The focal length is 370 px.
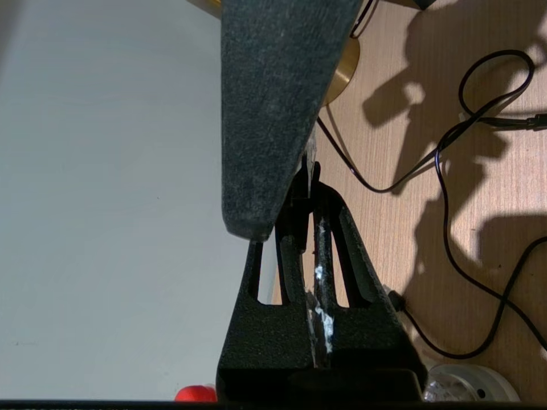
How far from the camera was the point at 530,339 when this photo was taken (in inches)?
11.49

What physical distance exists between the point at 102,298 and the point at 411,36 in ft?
1.656

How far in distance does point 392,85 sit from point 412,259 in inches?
9.15

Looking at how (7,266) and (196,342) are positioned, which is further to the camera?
(196,342)

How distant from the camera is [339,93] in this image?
564 mm

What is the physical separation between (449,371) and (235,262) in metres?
0.323

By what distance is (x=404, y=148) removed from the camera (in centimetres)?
44.2

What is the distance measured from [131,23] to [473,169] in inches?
17.52

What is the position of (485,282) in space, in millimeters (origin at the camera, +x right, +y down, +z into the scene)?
(189, 69, 330)

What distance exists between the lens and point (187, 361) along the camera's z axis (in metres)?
0.476

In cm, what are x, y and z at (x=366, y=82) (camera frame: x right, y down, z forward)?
(13.1, -17.5, 52.7)

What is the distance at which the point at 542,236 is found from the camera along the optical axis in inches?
11.99

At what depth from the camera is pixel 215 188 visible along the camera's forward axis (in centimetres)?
52.9

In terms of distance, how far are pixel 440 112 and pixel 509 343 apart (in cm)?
24.6

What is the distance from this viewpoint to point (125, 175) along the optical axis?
17.72 inches

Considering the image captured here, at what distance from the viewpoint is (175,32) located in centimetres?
51.2

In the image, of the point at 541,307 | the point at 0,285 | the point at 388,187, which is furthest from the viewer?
the point at 388,187

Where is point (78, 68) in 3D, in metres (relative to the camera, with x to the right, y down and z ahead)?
(-0.231, -0.161, 0.427)

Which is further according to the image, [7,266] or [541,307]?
[7,266]

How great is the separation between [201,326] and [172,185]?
0.193 metres

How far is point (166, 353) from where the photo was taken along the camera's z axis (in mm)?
460

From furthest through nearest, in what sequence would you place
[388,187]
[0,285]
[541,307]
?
[388,187] → [0,285] → [541,307]
